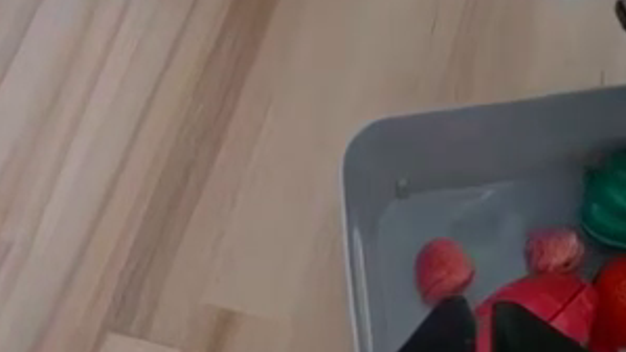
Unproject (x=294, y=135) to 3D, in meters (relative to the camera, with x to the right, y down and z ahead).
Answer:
(-0.009, -0.022, 0.389)

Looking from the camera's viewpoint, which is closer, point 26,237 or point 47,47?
point 26,237

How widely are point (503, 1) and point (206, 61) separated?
0.593 ft

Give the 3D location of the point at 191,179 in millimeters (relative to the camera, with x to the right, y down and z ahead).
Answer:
(-65, 2, 390)

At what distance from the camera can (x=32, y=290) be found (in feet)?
1.246

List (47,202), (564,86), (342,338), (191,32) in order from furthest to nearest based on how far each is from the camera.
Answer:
(191,32), (47,202), (564,86), (342,338)

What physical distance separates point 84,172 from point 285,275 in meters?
0.132

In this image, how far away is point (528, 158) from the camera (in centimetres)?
33.1

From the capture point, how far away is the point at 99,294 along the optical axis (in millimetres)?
372

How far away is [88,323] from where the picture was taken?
366 mm

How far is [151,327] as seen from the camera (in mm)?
359

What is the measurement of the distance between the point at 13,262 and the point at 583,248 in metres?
0.299

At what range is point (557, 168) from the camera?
0.341 meters

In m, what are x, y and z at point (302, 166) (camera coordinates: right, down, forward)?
(-0.004, -0.005, 0.381)

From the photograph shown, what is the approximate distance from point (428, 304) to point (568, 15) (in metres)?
0.194

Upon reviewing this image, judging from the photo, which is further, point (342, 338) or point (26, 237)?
point (26, 237)

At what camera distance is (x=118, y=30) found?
438 millimetres

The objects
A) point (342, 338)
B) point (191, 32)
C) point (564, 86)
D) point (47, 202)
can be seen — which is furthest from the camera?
point (191, 32)

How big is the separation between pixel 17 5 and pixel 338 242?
0.259 meters

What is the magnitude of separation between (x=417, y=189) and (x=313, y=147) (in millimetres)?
66

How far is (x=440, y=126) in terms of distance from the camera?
0.976ft

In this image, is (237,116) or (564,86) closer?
(564,86)

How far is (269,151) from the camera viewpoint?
15.27 inches
